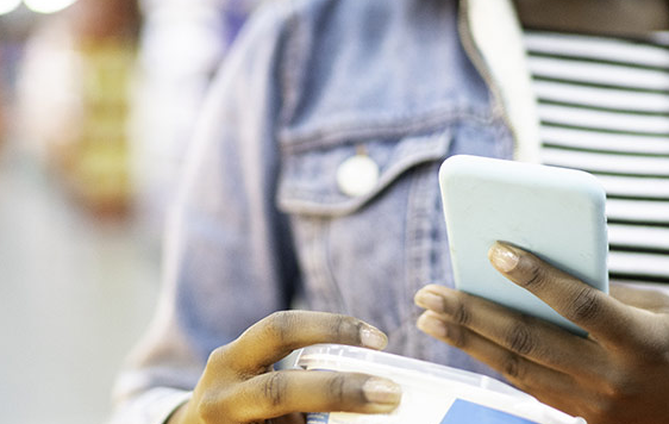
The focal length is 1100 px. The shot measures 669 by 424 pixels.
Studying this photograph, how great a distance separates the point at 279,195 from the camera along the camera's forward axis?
1024mm

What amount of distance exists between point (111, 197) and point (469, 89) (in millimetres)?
8204

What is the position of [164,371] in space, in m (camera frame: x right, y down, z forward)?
(-0.15, 0.15, 1.03)

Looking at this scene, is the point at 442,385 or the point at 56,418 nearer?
the point at 442,385

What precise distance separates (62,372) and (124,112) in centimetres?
439

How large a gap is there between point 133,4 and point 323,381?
29.0 ft

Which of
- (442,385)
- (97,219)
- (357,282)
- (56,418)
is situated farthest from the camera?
(97,219)

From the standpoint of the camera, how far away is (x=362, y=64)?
3.44 feet

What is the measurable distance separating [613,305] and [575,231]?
6 cm

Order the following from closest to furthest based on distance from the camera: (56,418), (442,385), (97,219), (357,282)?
(442,385) < (357,282) < (56,418) < (97,219)

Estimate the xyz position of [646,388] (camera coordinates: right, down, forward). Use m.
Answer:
(0.21, 0.12, 0.73)

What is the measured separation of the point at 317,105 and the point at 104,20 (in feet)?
27.2

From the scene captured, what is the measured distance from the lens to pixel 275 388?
656mm

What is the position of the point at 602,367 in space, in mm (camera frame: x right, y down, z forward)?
(173, 100, 709)

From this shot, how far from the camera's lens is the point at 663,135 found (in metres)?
1.01

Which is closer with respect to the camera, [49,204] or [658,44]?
[658,44]

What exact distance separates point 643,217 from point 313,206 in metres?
0.29

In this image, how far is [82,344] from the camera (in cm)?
545

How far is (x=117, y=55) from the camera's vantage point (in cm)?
901

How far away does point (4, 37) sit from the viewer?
49.7 ft

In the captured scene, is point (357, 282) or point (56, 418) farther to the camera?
point (56, 418)

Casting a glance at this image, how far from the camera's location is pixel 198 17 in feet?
21.8

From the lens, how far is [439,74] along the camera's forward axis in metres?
1.03
